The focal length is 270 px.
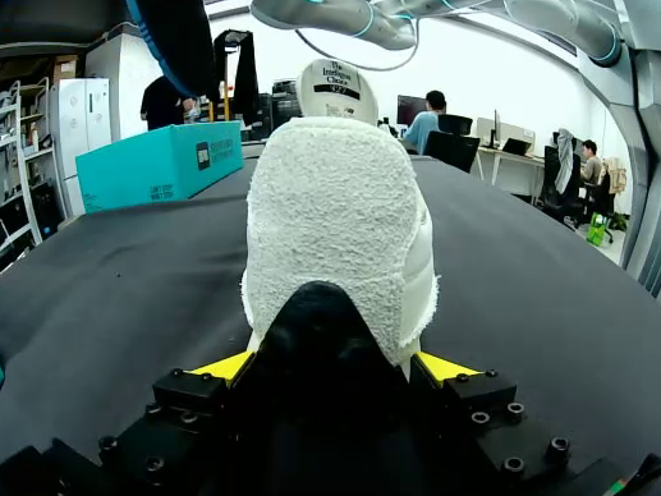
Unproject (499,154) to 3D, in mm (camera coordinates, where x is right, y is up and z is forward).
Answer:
(1874, 1062, 2459)

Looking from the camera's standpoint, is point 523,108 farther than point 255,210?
Yes

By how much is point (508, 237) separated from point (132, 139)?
61.1 centimetres

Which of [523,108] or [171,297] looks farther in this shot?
[523,108]

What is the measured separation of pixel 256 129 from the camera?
255.3cm

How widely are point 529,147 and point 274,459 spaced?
3956 millimetres

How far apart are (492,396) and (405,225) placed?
6.1cm

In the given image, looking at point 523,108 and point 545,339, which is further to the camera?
point 523,108

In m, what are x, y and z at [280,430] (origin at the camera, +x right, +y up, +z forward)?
(-0.021, -0.074, 0.091)

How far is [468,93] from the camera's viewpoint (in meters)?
2.674

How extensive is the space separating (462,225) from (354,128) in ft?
0.919

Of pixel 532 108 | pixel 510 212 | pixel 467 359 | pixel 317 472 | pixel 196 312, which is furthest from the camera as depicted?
pixel 532 108

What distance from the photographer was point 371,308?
0.085m

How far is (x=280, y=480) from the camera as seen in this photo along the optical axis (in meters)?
0.072

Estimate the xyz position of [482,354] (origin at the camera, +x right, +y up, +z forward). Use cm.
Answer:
(8.8, -6.2, 13.0)

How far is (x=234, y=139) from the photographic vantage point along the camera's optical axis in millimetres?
657

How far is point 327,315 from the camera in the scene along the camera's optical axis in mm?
80

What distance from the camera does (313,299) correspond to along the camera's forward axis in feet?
0.264

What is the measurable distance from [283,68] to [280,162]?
131.01 inches

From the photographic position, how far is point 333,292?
8.1 centimetres

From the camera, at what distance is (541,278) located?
0.197m

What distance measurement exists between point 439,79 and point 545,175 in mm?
1677

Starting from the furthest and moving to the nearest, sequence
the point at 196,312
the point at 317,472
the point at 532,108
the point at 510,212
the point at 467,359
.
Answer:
1. the point at 532,108
2. the point at 510,212
3. the point at 196,312
4. the point at 467,359
5. the point at 317,472
